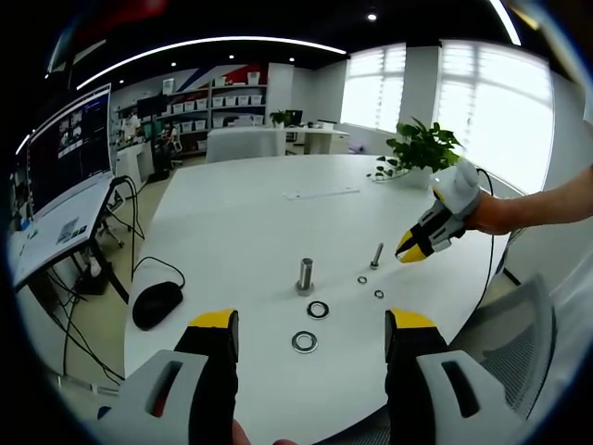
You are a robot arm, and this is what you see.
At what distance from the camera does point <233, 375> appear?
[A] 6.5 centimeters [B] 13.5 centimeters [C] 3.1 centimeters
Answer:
[A]
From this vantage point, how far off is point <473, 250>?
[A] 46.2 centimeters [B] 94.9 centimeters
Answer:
[A]
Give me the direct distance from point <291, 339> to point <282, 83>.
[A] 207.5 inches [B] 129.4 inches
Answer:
[A]
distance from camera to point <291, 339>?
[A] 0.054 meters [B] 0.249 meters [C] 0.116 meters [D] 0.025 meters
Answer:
[B]
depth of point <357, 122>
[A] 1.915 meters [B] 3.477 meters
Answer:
[B]
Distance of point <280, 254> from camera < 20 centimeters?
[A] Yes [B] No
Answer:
[B]
